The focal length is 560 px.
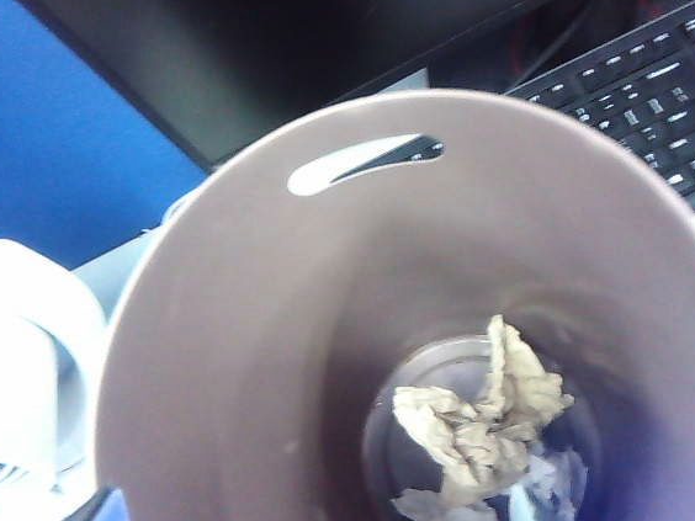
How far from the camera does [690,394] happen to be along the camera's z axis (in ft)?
0.576

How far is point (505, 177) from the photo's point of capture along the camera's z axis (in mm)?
222

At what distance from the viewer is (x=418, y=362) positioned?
39.1 cm

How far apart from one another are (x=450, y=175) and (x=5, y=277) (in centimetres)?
30.7

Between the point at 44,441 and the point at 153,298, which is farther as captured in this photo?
the point at 44,441

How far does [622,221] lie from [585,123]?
0.268 m

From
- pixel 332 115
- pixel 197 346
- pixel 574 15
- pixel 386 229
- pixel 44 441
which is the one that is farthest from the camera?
pixel 574 15

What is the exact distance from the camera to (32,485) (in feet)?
1.289

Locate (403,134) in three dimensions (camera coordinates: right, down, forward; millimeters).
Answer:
(22, -49, 218)

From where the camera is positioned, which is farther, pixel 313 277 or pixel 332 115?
pixel 313 277

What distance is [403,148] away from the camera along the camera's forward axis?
0.463 metres

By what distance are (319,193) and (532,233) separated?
9.6 centimetres

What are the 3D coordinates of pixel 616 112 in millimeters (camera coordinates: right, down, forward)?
(202, -111, 417)

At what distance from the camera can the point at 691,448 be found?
6.87 inches

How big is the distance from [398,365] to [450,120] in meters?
0.223

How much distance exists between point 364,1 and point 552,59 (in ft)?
0.698

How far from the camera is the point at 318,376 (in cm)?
33.3

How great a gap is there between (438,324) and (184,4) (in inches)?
9.32

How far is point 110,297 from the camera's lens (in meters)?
0.597

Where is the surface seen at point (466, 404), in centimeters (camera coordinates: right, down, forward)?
(7.2, 8.7, 33.6)

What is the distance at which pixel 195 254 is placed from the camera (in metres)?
0.229

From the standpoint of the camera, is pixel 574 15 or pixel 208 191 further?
pixel 574 15

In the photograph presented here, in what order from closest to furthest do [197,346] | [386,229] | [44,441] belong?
[197,346] < [386,229] < [44,441]
